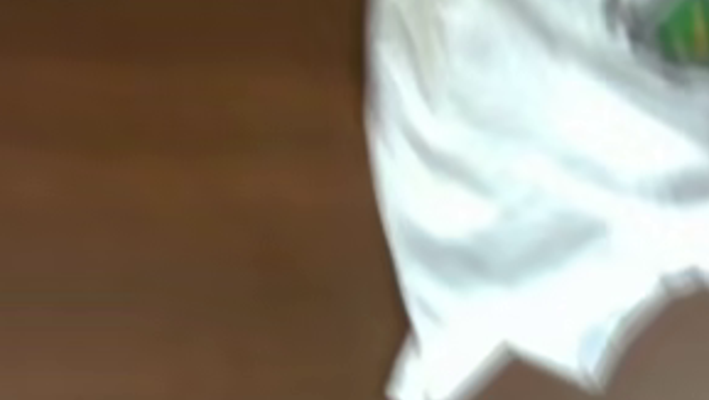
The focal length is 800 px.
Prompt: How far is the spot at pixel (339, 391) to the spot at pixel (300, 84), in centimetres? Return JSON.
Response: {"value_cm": 17.8}

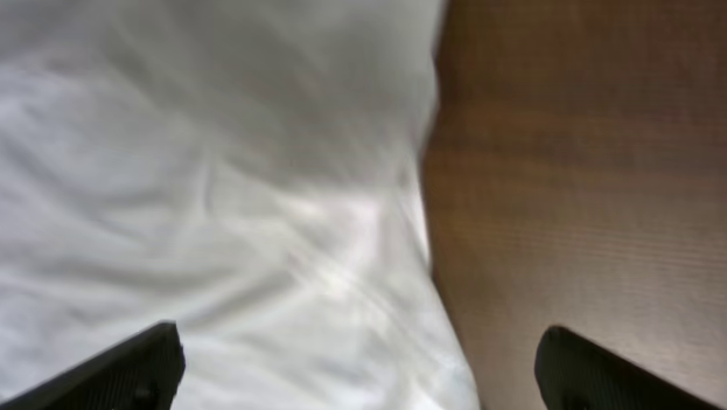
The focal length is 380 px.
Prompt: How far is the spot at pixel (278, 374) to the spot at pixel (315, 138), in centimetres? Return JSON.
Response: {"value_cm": 13.2}

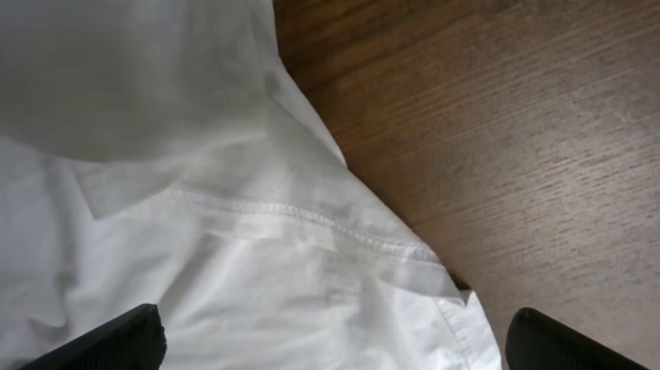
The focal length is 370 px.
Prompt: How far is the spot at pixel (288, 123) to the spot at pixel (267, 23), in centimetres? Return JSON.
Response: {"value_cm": 3.8}

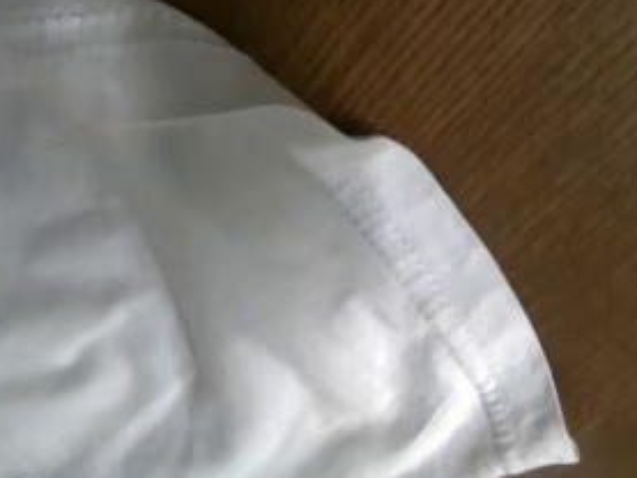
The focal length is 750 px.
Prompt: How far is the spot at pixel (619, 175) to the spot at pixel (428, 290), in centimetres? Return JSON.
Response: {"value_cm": 4.8}

